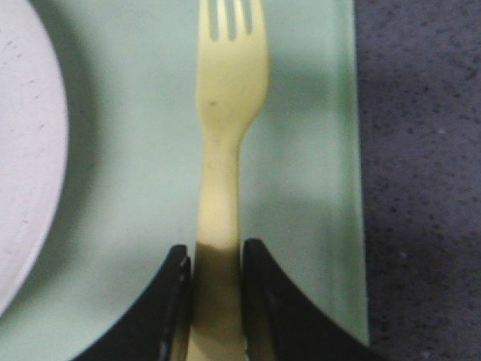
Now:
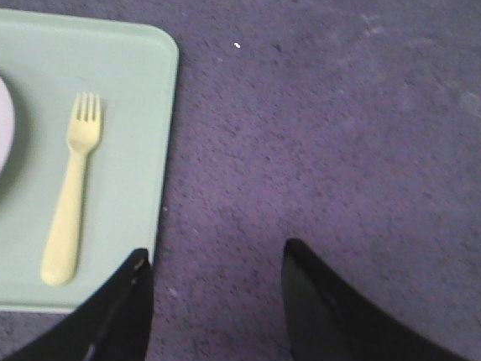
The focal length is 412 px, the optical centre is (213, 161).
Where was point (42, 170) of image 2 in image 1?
[126, 171]
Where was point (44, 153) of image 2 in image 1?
[125, 135]
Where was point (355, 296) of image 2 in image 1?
on the gripper
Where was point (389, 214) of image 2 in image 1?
out of view
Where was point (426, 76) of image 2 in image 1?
out of view
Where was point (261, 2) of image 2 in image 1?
out of view
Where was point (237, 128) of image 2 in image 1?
[477, 60]
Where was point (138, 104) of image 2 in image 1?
[282, 21]
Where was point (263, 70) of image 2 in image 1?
out of view
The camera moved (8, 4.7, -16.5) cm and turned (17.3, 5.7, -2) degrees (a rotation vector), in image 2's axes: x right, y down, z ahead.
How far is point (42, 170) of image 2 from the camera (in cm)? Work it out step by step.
Match in image 1: (126, 171)
Lens distortion: small
Corrected for the turn = (126, 171) rotated by (-17.3, -5.7, 2) degrees = (73, 298)
Disparity in y = 298 - 170 = 128 px
Pixels from centre = 298 - 161 = 137 px
Depth = (focal length * move down - pixels from centre * move ahead) / disparity = (412 * 4.7 - 137 * (-16.5)) / 128 = (1936.4 - (-2260.5)) / 128 = 4196.9 / 128 = 32.8 cm
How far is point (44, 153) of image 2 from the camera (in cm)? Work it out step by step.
Match in image 1: (125, 135)
Lens distortion: small
Corrected for the turn = (125, 135) rotated by (-17.3, -5.7, 2) degrees = (77, 258)
Disparity in y = 258 - 153 = 105 px
Pixels from centre = 258 - 161 = 97 px
Depth = (focal length * move down - pixels from centre * move ahead) / disparity = (412 * 4.7 - 97 * (-16.5)) / 105 = (1936.4 - (-1600.5)) / 105 = 3536.9 / 105 = 33.7 cm
